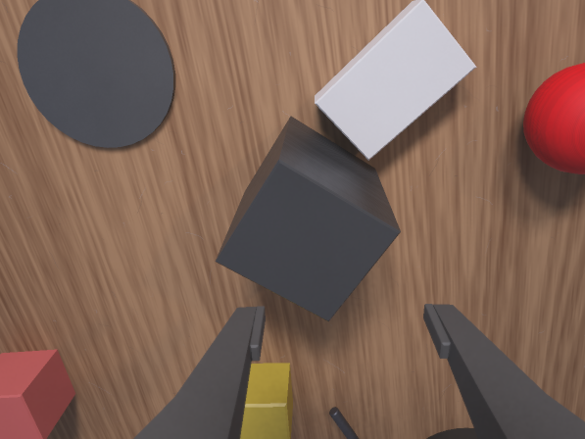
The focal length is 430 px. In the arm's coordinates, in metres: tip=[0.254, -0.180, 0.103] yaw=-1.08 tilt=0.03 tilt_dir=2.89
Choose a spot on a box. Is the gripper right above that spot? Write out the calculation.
Box: at (394, 78)
Going straight down, the gripper lands at: (336, 228)
Error right in the picture ≈ 0.031 m
Error up in the picture ≈ 0.054 m
Picture right, in the arm's axes = (cos(yaw), sin(yaw)) = (cos(-1.08), sin(-1.08)) = (0.471, -0.882)
Picture up, in the arm's axes = (-sin(yaw), cos(yaw)) = (0.882, 0.471)
Move = error right * picture right + error up * picture up = 0.031 * (0.471, -0.882) + 0.054 * (0.882, 0.471) = (0.062, -0.002) m
Goal = tip + move = (0.254, -0.180) + (0.062, -0.002) = (0.316, -0.182) m
Distance to move = sqrt(0.062^2 + (-0.002)^2) = 0.062 m
Lined up (within 0.02 m)? 0.062 >= 0.02, so no
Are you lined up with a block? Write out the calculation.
Block: at (310, 222)
Going straight down, the gripper lands at: (336, 228)
Error right in the picture ≈ -0.011 m
Error up in the picture ≈ 0.003 m
Picture right, in the arm's axes = (cos(yaw), sin(yaw)) = (cos(-1.08), sin(-1.08)) = (0.471, -0.882)
Picture up, in the arm's axes = (-sin(yaw), cos(yaw)) = (0.882, 0.471)
Move = error right * picture right + error up * picture up = -0.011 * (0.471, -0.882) + 0.003 * (0.882, 0.471) = (-0.003, 0.011) m
Goal = tip + move = (0.254, -0.180) + (-0.003, 0.011) = (0.251, -0.169) m
Distance to move = sqrt((-0.003)^2 + 0.011^2) = 0.011 m
Lined up (within 0.02 m)? 0.011 < 0.02, so yes
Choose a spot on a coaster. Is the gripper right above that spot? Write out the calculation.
Coaster: at (96, 66)
Going straight down, the gripper lands at: (336, 228)
Error right in the picture ≈ -0.131 m
Error up in the picture ≈ 0.061 m
Picture right, in the arm's axes = (cos(yaw), sin(yaw)) = (cos(-1.08), sin(-1.08)) = (0.471, -0.882)
Picture up, in the arm's axes = (-sin(yaw), cos(yaw)) = (0.882, 0.471)
Move = error right * picture right + error up * picture up = -0.131 * (0.471, -0.882) + 0.061 * (0.882, 0.471) = (-0.008, 0.144) m
Goal = tip + move = (0.254, -0.180) + (-0.008, 0.144) = (0.246, -0.036) m
Distance to move = sqrt((-0.008)^2 + 0.144^2) = 0.144 m
Lined up (within 0.02 m)? 0.144 >= 0.02, so no
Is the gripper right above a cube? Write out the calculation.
Cube: at (268, 403)
Going straight down, the gripper lands at: (336, 228)
Error right in the picture ≈ -0.041 m
Error up in the picture ≈ -0.154 m
Picture right, in the arm's axes = (cos(yaw), sin(yaw)) = (cos(-1.08), sin(-1.08)) = (0.471, -0.882)
Picture up, in the arm's axes = (-sin(yaw), cos(yaw)) = (0.882, 0.471)
Move = error right * picture right + error up * picture up = -0.041 * (0.471, -0.882) + (-0.154) * (0.882, 0.471) = (-0.155, -0.036) m
Goal = tip + move = (0.254, -0.180) + (-0.155, -0.036) = (0.099, -0.216) m
Distance to move = sqrt((-0.155)^2 + (-0.036)^2) = 0.159 m
Lined up (within 0.02 m)? 0.159 >= 0.02, so no
